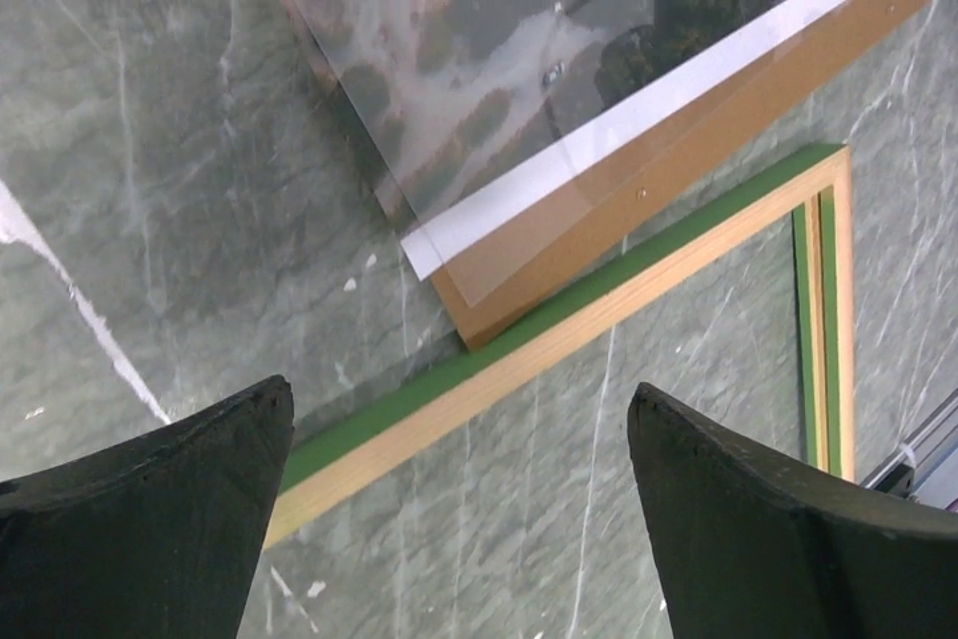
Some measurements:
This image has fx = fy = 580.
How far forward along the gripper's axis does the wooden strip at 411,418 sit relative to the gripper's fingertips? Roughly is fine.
2 cm
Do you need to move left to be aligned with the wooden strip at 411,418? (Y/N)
Y
